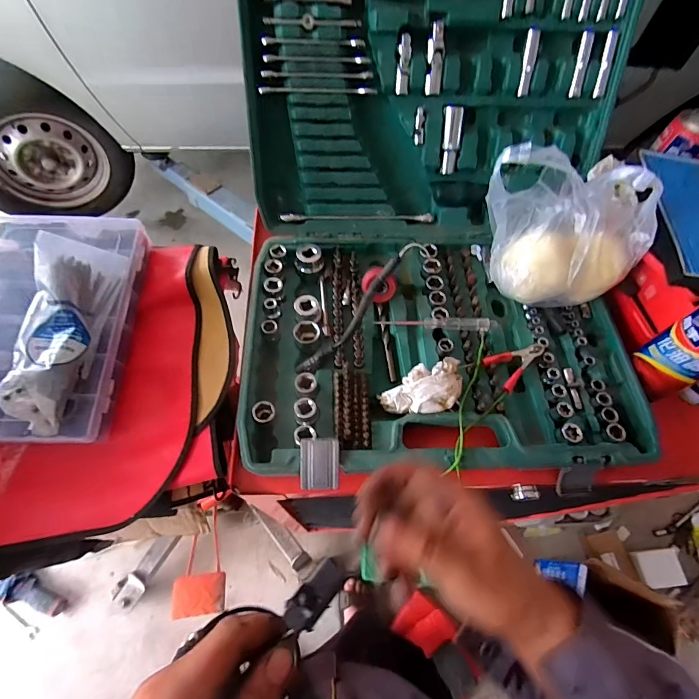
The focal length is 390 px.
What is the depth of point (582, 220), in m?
0.38
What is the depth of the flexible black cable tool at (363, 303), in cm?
43.1
